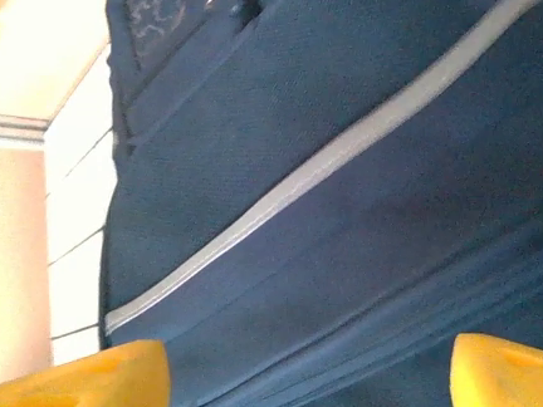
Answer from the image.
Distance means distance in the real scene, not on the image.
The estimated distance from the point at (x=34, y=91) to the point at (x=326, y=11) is 63.2cm.
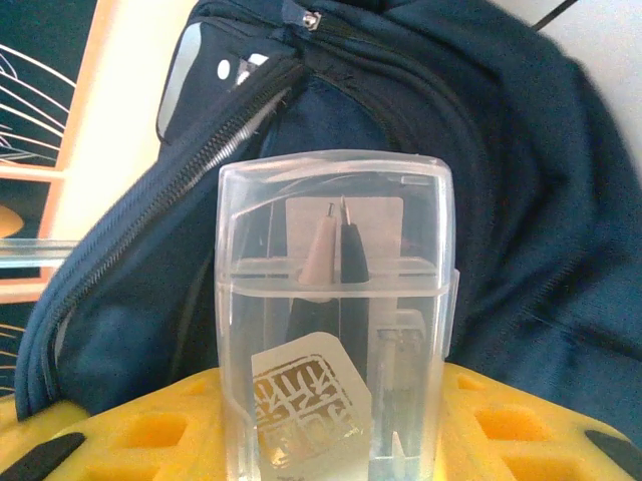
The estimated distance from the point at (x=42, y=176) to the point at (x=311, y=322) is 64.8cm.
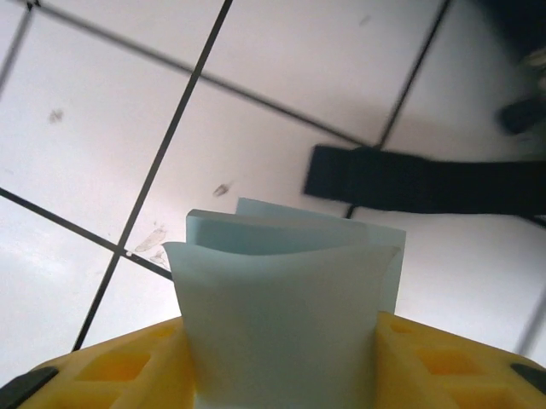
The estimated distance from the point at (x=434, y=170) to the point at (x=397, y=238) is 3.6cm.
